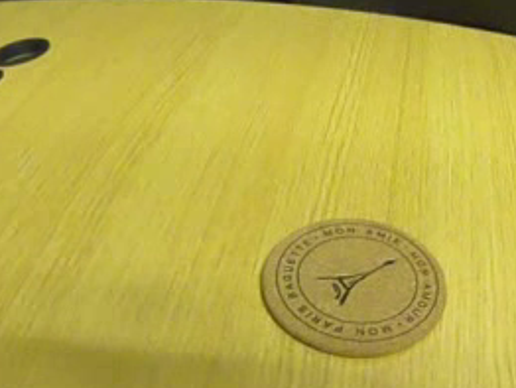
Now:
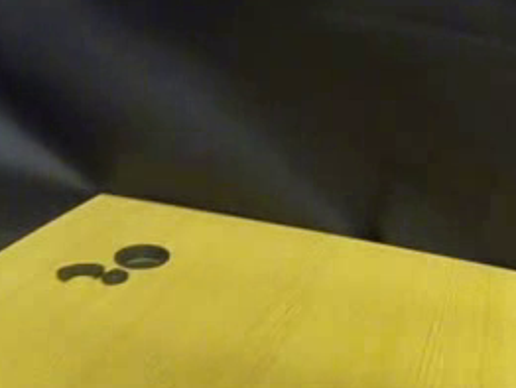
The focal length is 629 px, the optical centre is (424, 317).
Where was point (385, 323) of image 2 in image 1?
[289, 88]
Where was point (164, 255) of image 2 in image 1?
[44, 46]
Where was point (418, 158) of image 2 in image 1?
out of view
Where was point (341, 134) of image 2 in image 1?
out of view
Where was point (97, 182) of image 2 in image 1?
out of view
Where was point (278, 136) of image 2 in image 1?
out of view
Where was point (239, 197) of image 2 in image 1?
out of view
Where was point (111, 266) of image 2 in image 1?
out of view
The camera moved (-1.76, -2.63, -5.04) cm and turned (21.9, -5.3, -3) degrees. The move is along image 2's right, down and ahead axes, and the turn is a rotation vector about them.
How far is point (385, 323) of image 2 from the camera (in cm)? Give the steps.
In image 1: (289, 88)
Lens distortion: too large to triangulate
Depth: about 51.7 cm
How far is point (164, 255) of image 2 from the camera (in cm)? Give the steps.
In image 1: (44, 46)
Lens distortion: too large to triangulate
Depth: about 55.2 cm
